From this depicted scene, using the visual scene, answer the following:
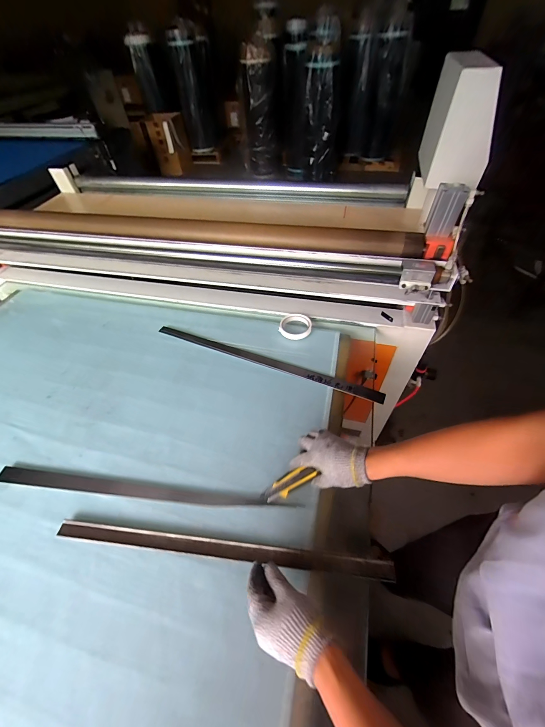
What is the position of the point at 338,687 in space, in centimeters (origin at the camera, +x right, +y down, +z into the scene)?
(6.8, 33.2, 29.4)

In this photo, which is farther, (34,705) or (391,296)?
(391,296)

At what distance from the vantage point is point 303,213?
4.026ft

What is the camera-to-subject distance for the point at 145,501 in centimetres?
55.5

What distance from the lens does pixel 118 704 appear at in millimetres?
389

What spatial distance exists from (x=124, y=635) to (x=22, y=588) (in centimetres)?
20.1

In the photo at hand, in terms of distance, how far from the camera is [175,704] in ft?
1.275

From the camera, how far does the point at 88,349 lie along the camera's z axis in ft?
2.759

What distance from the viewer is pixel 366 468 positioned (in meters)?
0.463

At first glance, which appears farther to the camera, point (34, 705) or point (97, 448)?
point (97, 448)

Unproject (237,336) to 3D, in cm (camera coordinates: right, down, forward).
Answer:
(-10.7, -8.1, 87.3)

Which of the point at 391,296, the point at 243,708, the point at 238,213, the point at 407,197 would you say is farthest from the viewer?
the point at 238,213

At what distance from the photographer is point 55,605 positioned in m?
0.464

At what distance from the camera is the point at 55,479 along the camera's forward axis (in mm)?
584

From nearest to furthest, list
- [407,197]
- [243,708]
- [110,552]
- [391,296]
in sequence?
[243,708] < [110,552] < [391,296] < [407,197]

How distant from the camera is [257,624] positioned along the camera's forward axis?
1.167 feet

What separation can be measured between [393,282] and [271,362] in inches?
14.47

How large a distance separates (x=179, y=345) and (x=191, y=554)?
0.520m

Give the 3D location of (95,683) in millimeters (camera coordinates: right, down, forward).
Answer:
(-247, 448, 401)

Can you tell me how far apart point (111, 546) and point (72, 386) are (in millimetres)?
429

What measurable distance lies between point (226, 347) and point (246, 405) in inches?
7.51

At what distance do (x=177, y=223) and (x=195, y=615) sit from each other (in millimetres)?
944

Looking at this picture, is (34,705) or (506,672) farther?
(34,705)
